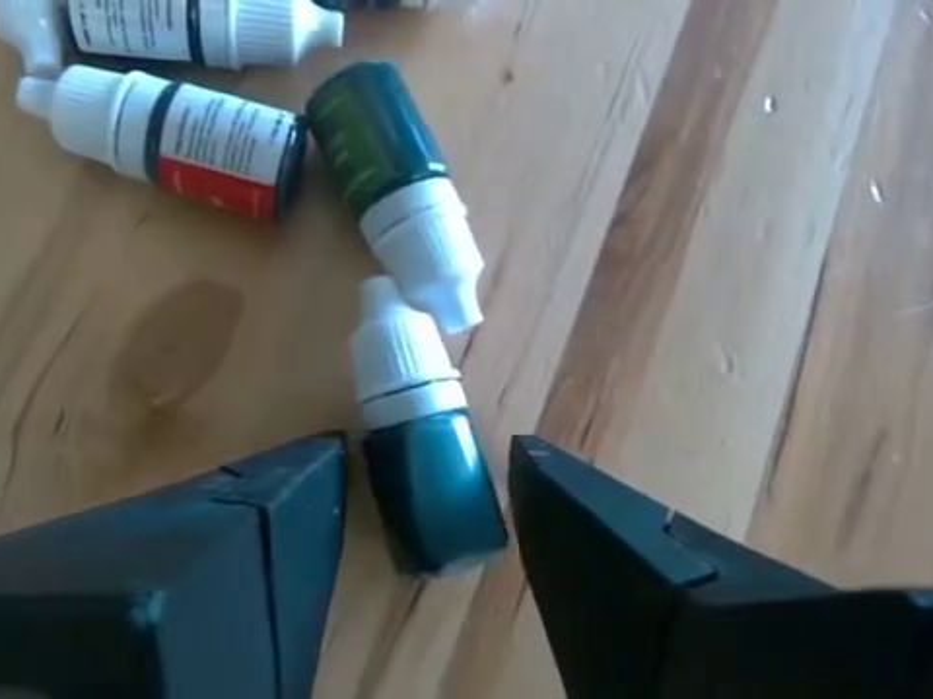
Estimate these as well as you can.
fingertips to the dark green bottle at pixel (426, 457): 1.4 cm
